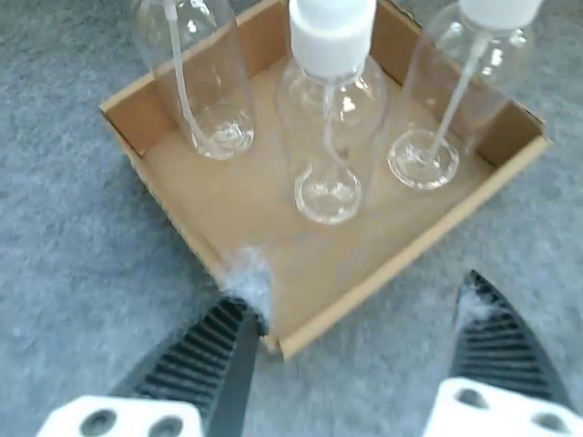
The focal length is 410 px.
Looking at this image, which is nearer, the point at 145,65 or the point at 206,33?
the point at 206,33

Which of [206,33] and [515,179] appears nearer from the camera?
[206,33]

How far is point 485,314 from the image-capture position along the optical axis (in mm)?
95

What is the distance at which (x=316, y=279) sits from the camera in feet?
0.684

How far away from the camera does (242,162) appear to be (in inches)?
9.18

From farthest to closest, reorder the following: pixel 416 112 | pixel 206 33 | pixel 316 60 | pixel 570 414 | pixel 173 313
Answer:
1. pixel 173 313
2. pixel 416 112
3. pixel 206 33
4. pixel 316 60
5. pixel 570 414

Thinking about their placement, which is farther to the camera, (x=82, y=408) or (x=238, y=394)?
(x=238, y=394)

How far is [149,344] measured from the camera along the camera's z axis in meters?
0.206

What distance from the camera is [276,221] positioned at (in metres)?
0.220

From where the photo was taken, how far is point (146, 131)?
0.226m

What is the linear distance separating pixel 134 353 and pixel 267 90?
163mm

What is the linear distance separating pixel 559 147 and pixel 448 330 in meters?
0.117

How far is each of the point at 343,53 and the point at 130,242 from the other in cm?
16.1

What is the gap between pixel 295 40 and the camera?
11.7 centimetres

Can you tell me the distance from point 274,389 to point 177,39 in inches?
6.22

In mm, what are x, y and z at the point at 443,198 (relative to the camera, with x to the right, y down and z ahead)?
(80, -11, 216)

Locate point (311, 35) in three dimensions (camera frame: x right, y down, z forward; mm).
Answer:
(5, -49, 109)

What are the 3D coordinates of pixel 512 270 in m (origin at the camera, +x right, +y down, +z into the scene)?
(0.108, 0.025, 0.202)

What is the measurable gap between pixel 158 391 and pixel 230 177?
0.524 ft

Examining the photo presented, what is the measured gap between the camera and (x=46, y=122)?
25.6 cm

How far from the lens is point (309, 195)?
0.651 ft

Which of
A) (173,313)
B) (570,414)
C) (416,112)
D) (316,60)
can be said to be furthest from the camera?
(173,313)

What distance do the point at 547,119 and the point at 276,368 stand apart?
196mm
